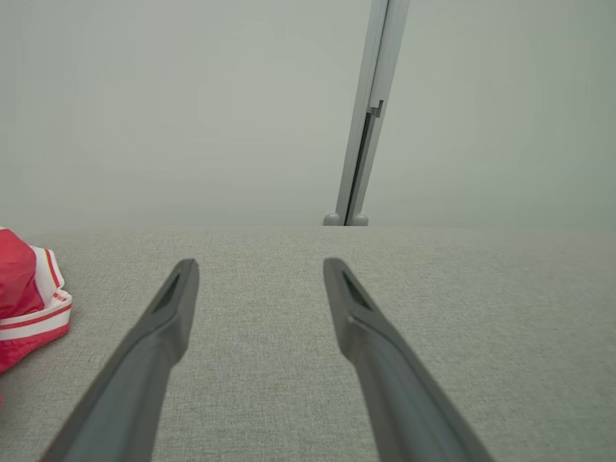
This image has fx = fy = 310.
- Pixel (366,331) vs pixel (134,221), which is nearer the lens?
= pixel (366,331)
- depth check: pixel (156,341) vs pixel (260,79), which is farther
= pixel (260,79)
- Are the camera and pixel (389,17) separated by more than 1500 millimeters?
= No.
- How far is pixel (499,174) from where the picture was taken (millimeters)? A rough figure will do.
= 838
